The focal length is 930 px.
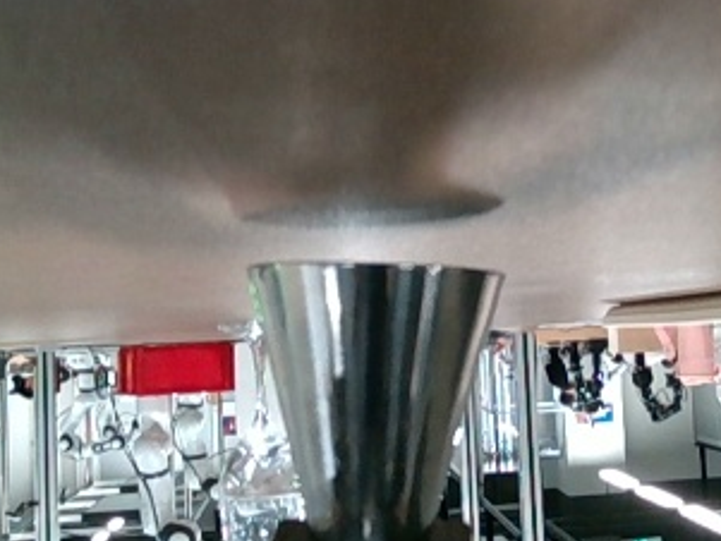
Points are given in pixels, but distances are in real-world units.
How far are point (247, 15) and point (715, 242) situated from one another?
179 mm

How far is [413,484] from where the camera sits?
13.0cm

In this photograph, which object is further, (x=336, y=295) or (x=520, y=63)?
(x=336, y=295)

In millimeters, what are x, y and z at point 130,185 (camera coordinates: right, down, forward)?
(-29, -11, 120)

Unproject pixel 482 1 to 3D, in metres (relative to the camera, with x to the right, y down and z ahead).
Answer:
(0.009, -0.019, 0.065)

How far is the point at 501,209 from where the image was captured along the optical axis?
14.7 cm

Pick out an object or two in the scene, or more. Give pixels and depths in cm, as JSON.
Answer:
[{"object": "shiny metal cone-shaped cup", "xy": [372, 420], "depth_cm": 12.6}]

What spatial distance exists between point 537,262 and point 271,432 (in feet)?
1.913

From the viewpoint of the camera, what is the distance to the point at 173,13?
0.066 metres

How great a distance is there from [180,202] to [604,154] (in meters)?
0.060

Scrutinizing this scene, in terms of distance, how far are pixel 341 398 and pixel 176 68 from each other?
0.061 metres

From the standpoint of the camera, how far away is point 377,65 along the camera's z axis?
0.254ft

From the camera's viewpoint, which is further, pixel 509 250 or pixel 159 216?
pixel 509 250

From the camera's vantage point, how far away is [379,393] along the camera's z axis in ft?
0.410

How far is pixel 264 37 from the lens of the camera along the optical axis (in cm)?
7.1

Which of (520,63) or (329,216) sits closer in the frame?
(520,63)

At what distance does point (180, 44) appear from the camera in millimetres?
72

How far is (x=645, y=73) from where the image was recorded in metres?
0.080
